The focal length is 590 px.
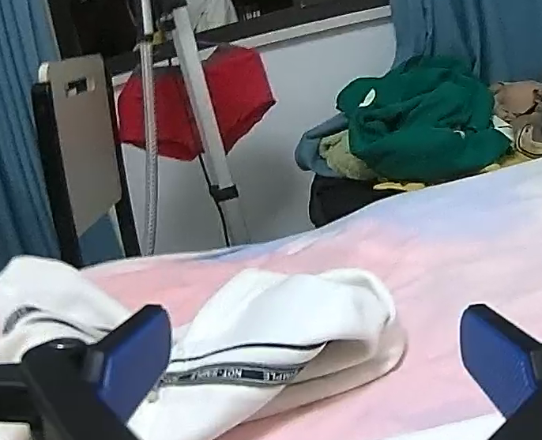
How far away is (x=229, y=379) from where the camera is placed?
379mm

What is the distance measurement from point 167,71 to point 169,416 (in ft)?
3.77

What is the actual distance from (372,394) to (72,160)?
0.94m

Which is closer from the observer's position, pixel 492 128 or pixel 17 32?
pixel 492 128

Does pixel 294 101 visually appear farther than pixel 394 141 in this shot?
Yes

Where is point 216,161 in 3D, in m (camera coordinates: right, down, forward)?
(-0.119, -0.126, 1.268)

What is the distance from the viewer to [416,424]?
36.0 centimetres

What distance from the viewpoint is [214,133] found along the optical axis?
49.54 inches

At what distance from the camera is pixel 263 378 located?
0.38m

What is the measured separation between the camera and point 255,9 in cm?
201.2

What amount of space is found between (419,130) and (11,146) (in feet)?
4.62

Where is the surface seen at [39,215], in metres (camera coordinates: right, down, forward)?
(-0.830, -0.008, 2.006)

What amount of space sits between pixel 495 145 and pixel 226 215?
2.102 feet

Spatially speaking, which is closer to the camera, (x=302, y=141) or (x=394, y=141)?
(x=394, y=141)

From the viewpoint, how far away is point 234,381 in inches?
14.88

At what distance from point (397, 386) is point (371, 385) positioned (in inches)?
0.78

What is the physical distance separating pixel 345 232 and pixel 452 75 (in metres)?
1.06

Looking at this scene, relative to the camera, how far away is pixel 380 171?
4.422ft

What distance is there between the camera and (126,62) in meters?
1.99

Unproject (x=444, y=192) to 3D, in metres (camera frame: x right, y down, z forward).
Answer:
(0.200, -0.031, 0.663)

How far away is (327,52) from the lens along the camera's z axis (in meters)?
1.79
